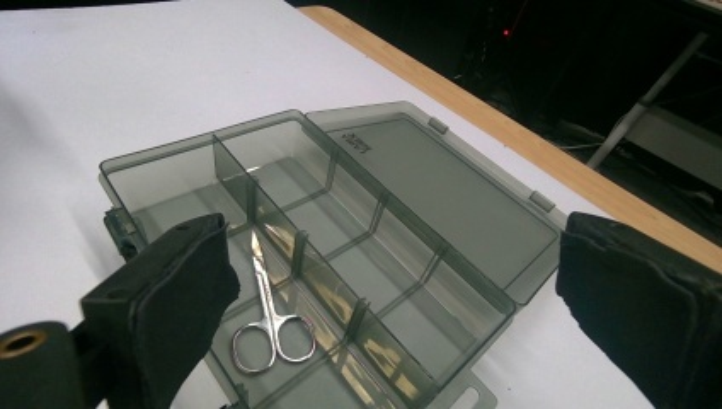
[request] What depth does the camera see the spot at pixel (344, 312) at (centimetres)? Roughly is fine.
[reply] 19cm
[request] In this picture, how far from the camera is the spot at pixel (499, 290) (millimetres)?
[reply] 194mm
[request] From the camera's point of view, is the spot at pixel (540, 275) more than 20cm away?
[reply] yes
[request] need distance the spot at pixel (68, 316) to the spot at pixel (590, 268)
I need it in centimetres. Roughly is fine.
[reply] 22cm
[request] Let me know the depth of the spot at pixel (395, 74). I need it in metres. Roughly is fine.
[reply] 0.48m
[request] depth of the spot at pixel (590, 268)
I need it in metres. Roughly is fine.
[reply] 0.08m
